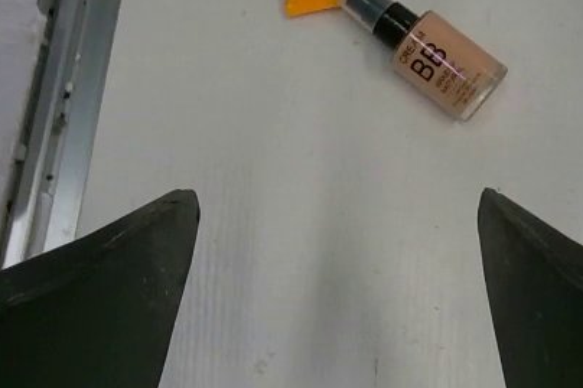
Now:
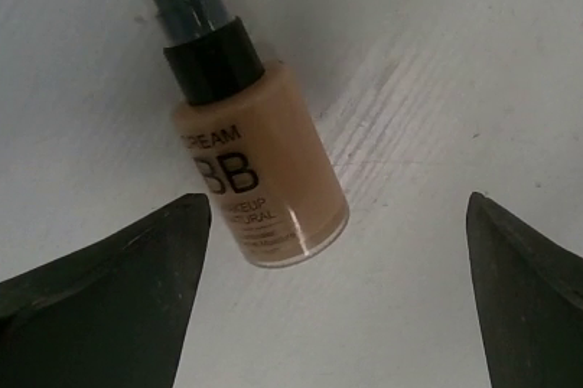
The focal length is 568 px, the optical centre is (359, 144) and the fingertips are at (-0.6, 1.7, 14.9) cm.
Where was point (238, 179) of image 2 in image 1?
[424, 73]
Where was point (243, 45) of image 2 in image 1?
[404, 9]
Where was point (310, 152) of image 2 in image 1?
[461, 39]
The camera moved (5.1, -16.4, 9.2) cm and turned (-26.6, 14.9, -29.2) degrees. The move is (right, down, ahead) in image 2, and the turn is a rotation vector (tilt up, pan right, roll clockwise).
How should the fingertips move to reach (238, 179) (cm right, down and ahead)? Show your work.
In image 1: (424, 73)
Lens distortion: small
Corrected for the turn = (424, 73) rotated by (26.6, -14.9, 29.2) degrees = (384, -211)
Shift in y = -211 - 179 = -390 px
Pixels from centre = -211 - 144 = -355 px
Depth = (focal length * move down - pixels from centre * move ahead) / shift = (568 * (-16.4) - (-355) * 9.2) / (-390) = (-9315.2 - (-3266)) / (-390) = -6049.2 / (-390) = 15.5 cm
Right of the camera = (x - centre x) * depth / focal length = (238 - 359) * 15.5 / 568 = -3.3 cm
Down from the camera = (y - centre y) * depth / focal length = (179 - 144) * 15.5 / 568 = 1.0 cm
From the fingertips = (right, down, depth) - fingertips = (-3.3, 1.0, 15.5) - (-0.6, 1.7, 14.9) = (-2.7, -0.7, 0.6) cm
Between the fingers? maybe
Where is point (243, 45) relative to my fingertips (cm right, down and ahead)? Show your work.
In image 1: (404, 9)
Lens distortion: small
Corrected for the turn = (404, 9) rotated by (26.6, -14.9, 29.2) degrees = (406, -305)
Shift in y = -305 - 45 = -350 px
Pixels from centre = -305 - 144 = -449 px
Depth = (focal length * move down - pixels from centre * move ahead) / shift = (568 * (-16.4) - (-449) * 9.2) / (-350) = (-9315.2 - (-4130.8)) / (-350) = -5184.4 / (-350) = 14.8 cm
Right of the camera = (x - centre x) * depth / focal length = (243 - 359) * 14.8 / 568 = -3.0 cm
Down from the camera = (y - centre y) * depth / focal length = (45 - 144) * 14.8 / 568 = -2.6 cm
From the fingertips = (right, down, depth) - fingertips = (-3.0, -2.6, 14.8) - (-0.6, 1.7, 14.9) = (-2.4, -4.3, -0.1) cm
Between the fingers? no
